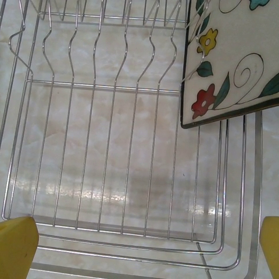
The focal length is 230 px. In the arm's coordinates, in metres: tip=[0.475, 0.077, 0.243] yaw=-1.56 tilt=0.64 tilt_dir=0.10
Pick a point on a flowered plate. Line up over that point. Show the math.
Flowered plate: pixel (252, 52)
Going straight down, the gripper lands at: (158, 197)
Error right in the image ≈ 0.093 m
Error up in the image ≈ 0.140 m
Image right, in the arm's axes = (cos(yaw), sin(yaw)) = (cos(-1.56), sin(-1.56)) = (0.011, -1.000)
Image up, in the arm's axes = (-sin(yaw), cos(yaw)) = (1.000, 0.011)
Move = error right × image right + error up × image up = 0.093 × (0.011, -1.000) + 0.140 × (1.000, 0.011) = (0.141, -0.091) m
Target = tip + move = (0.475, 0.077) + (0.141, -0.091) = (0.616, -0.014) m
Distance to move = √(0.141² + (-0.091)²) = 0.168 m
Lined up before moving (within 0.02 m)? 0.168 ≥ 0.02, so no
